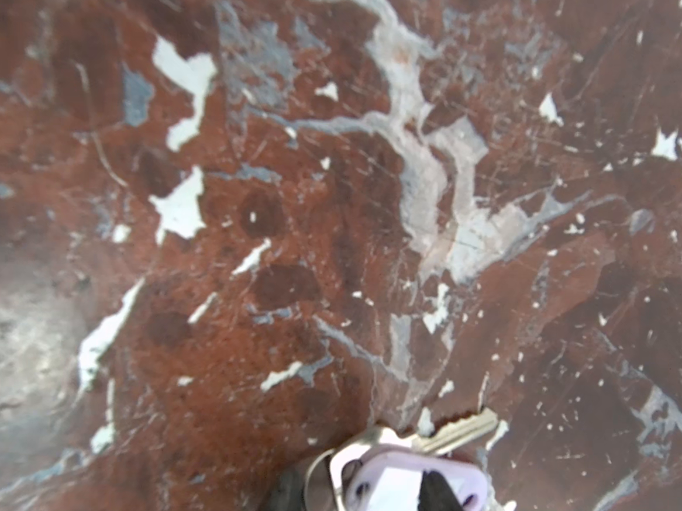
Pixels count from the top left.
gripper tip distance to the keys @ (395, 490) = 0.8 inches
